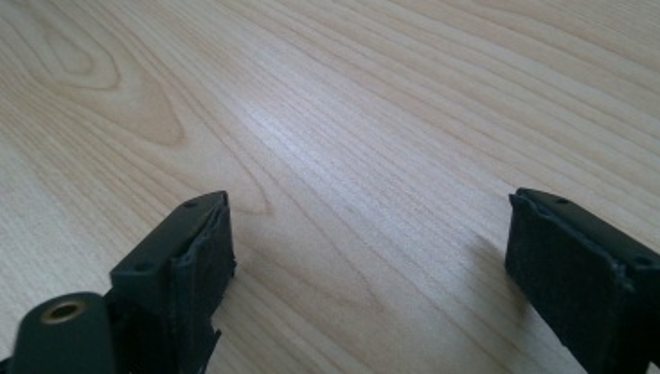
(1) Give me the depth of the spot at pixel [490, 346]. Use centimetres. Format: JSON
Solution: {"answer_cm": 9.2}
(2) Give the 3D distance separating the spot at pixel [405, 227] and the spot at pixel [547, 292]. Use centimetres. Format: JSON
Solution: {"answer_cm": 4.1}
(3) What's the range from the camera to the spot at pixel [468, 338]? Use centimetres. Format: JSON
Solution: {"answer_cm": 9.3}
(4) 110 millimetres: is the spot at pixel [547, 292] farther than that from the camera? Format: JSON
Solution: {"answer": false}
